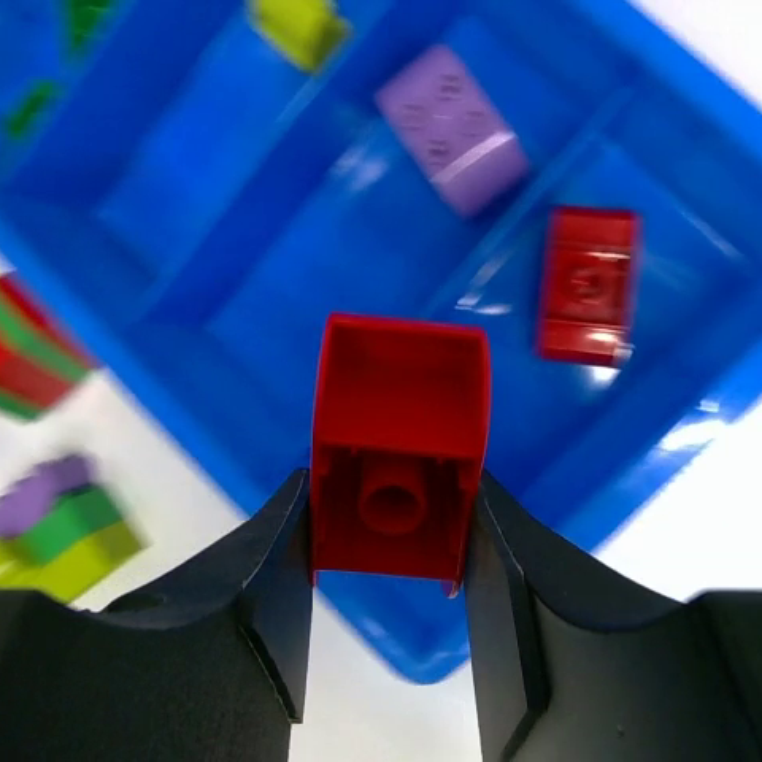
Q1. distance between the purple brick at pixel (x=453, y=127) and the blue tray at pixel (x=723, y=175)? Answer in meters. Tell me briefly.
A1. Straight line: 0.094 m.

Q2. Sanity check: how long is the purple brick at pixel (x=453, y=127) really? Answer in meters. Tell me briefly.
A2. About 0.059 m.

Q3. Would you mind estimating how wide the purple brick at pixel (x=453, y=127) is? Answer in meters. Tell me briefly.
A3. About 0.033 m across.

